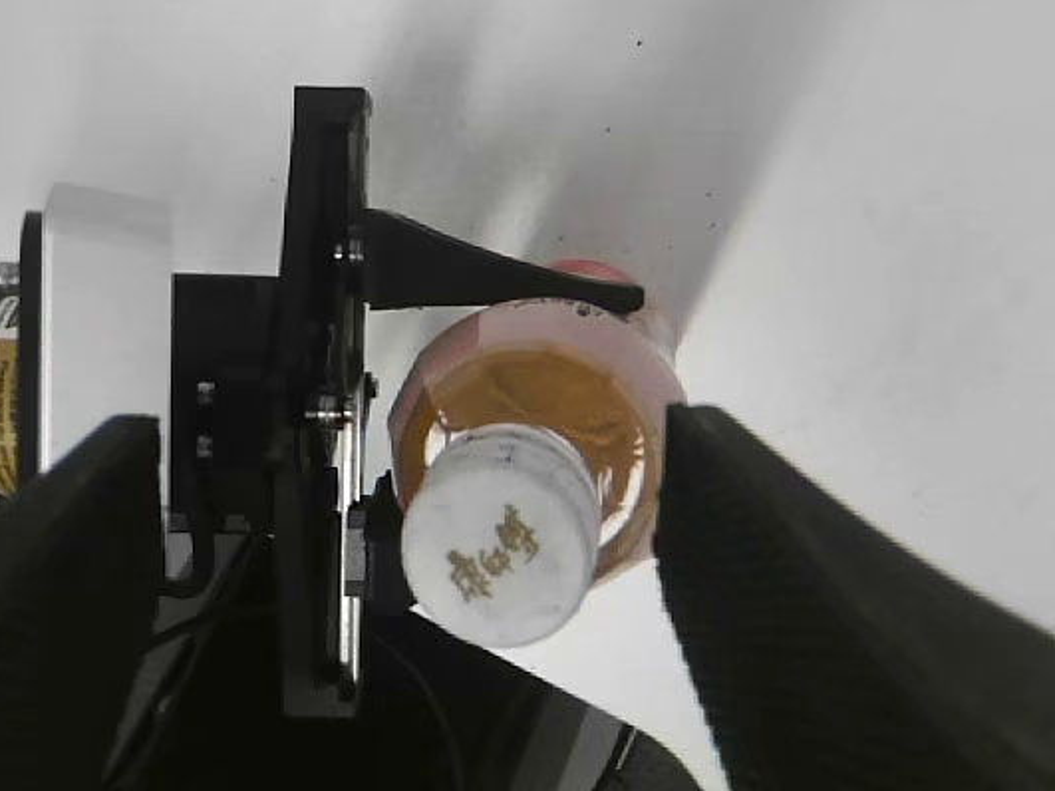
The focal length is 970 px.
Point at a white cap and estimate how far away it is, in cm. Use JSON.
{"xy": [501, 531], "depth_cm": 13.6}
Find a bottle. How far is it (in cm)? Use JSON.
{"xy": [549, 513], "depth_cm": 13.6}
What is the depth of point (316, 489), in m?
0.229
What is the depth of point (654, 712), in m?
0.360
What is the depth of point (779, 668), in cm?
8.8
